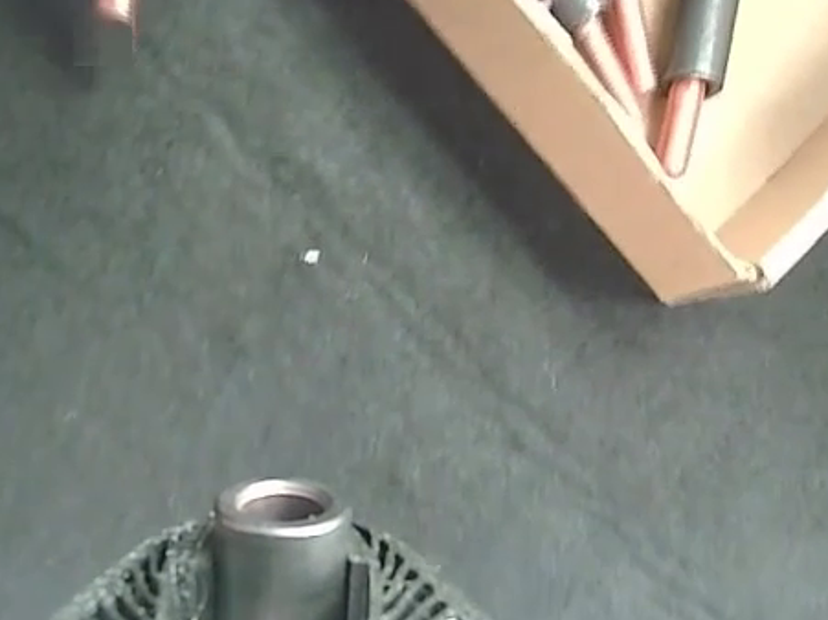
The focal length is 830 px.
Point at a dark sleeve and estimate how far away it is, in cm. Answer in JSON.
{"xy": [281, 604], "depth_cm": 11.7}
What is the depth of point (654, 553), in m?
0.255
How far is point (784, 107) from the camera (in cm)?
26.2
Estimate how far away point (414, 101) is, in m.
0.241
